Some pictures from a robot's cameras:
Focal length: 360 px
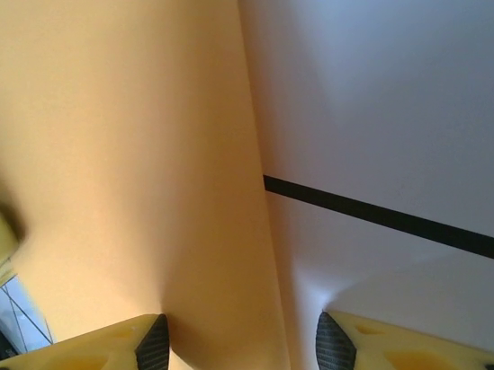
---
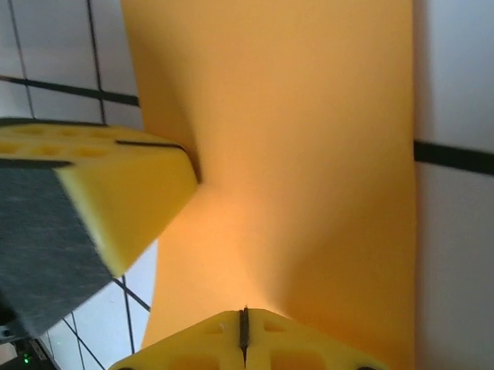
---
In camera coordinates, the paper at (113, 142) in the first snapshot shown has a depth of 88 mm.
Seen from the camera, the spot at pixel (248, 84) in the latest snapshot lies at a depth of 94 mm.
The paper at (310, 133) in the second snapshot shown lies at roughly 85 mm from the camera.
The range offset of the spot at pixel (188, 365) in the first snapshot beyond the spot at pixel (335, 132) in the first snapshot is 25 mm.
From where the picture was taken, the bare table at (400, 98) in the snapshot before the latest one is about 66 mm away.
